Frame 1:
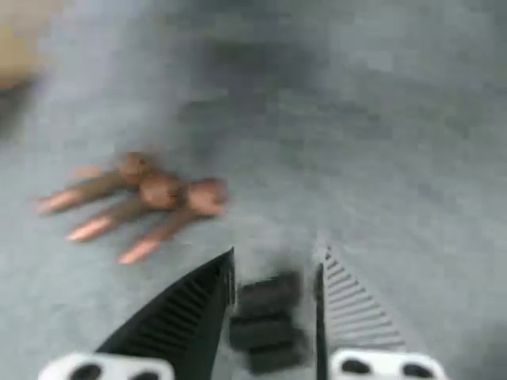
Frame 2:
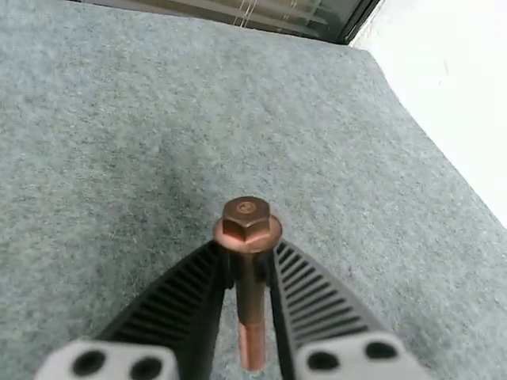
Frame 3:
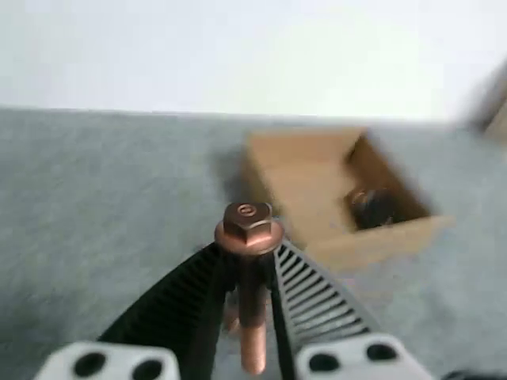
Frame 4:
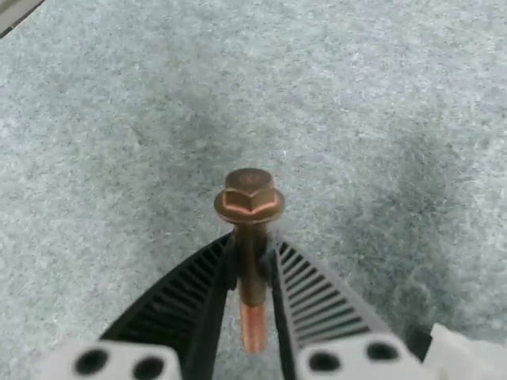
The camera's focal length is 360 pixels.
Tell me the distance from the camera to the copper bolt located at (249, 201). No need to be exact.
Around 12 cm
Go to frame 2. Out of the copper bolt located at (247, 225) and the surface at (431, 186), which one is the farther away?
The surface at (431, 186)
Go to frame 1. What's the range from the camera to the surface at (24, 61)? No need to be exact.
Around 17 cm
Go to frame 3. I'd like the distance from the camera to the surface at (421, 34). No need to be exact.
Around 47 cm
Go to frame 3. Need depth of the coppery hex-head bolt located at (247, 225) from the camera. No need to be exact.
Around 10 cm
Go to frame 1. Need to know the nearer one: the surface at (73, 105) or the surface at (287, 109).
The surface at (287, 109)
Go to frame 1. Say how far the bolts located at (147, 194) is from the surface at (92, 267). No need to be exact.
Around 8 cm
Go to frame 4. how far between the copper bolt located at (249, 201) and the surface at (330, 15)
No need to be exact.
Around 26 cm
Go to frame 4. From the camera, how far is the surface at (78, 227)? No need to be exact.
Around 27 cm
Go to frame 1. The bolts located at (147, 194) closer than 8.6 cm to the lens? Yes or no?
No
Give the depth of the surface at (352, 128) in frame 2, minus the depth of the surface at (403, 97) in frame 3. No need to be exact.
-12 cm
